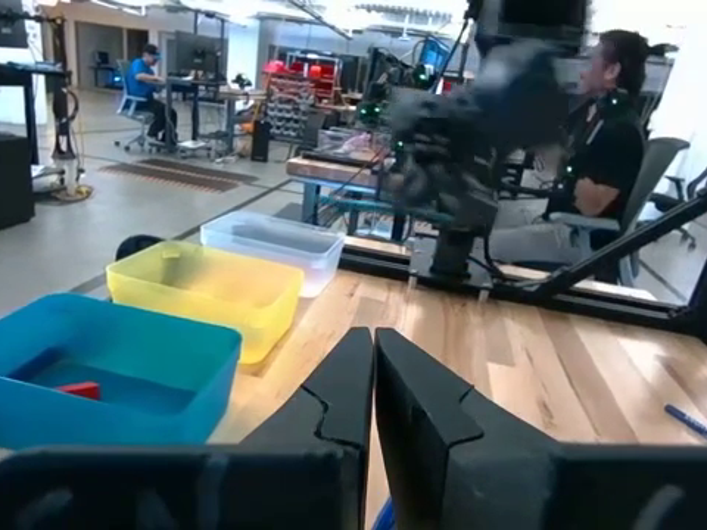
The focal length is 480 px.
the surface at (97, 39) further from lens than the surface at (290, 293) Yes.
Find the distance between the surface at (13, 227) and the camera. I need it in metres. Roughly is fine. Close to 3.0 m.
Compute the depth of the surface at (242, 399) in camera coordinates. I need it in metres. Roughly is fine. I'd estimate 0.4 m.
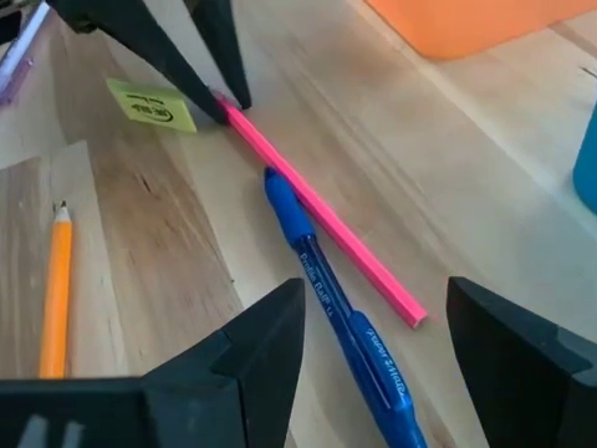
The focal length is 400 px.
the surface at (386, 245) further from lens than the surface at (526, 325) Yes.
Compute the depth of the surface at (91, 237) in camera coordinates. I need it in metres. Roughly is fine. I'd estimate 0.2 m.
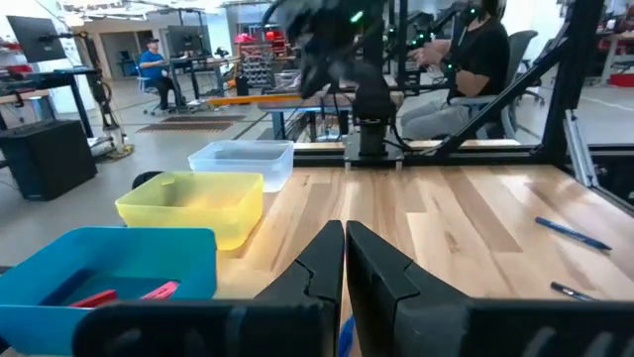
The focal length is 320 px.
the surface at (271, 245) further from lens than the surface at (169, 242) Yes.
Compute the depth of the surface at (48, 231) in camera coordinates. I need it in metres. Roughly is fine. I'd estimate 2.2 m.
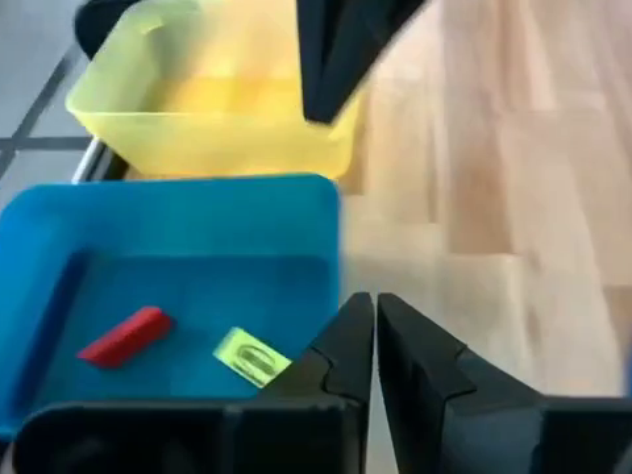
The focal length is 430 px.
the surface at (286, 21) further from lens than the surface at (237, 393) Yes.
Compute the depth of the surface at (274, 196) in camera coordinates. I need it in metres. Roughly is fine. I'd estimate 0.2 m.
